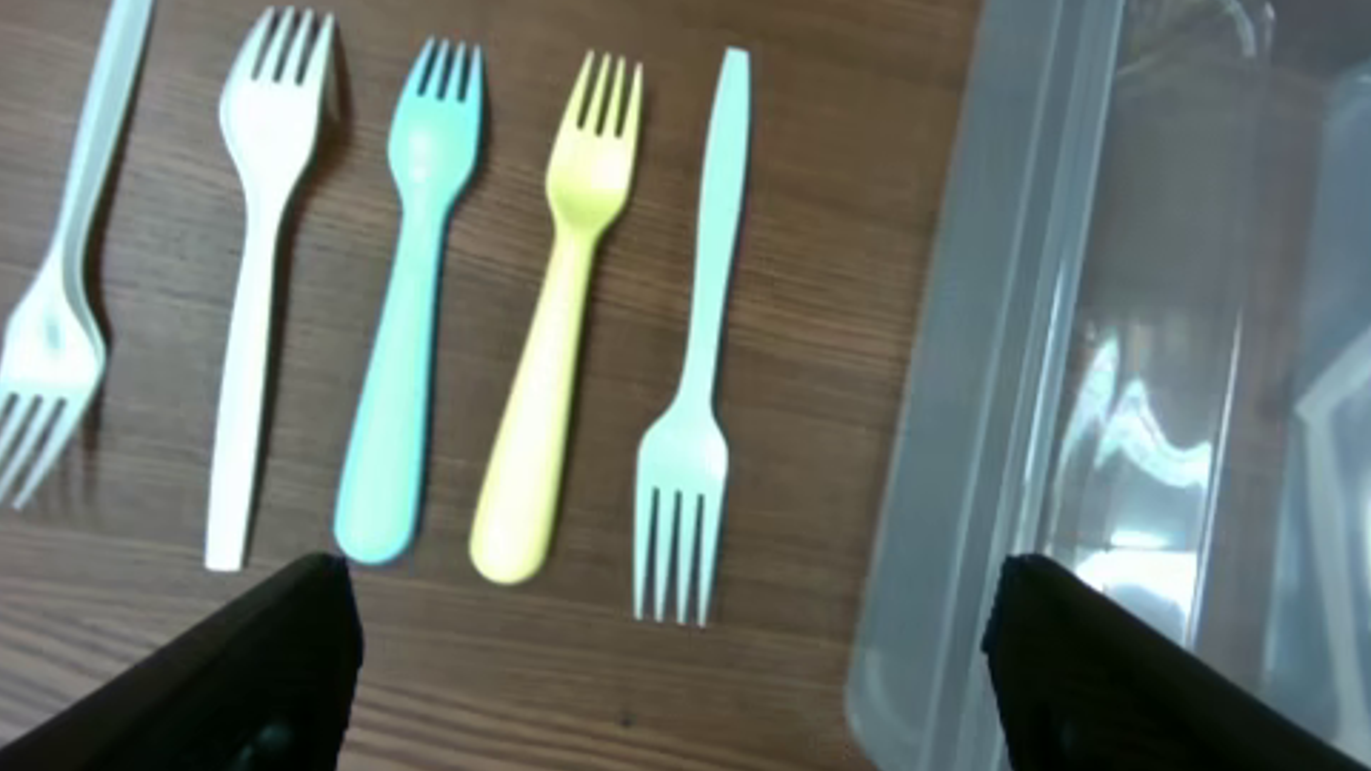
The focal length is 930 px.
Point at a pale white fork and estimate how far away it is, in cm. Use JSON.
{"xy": [49, 364], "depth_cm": 25.5}
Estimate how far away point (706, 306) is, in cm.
28.9
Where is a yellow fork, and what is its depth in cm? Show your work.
Pixel: (598, 138)
Edge pixels: (499, 580), (615, 59)
Size in pixels = sqrt((615 - 499)^2 + (580 - 59)^2) = 534 px
Real size: about 16.4 cm
Depth = focal length * real size / size in pixels = 930 * 16.4 / 534 = 28.6 cm
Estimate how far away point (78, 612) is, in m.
0.250
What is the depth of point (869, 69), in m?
0.315
